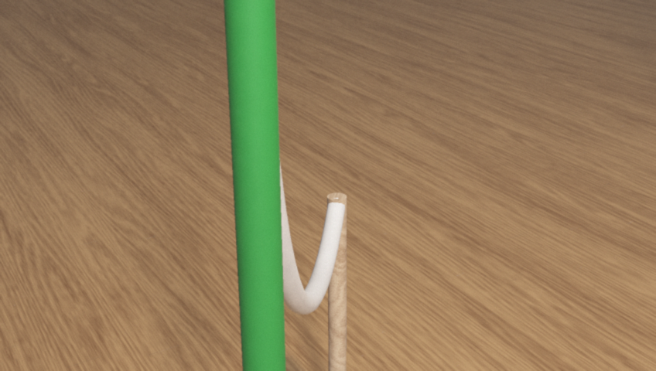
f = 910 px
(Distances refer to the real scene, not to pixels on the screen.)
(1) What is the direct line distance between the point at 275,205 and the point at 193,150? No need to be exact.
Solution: 0.89m
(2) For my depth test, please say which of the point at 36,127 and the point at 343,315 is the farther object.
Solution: the point at 36,127
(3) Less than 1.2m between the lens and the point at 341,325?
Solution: yes
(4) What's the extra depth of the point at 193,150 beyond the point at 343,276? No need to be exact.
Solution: 0.60m
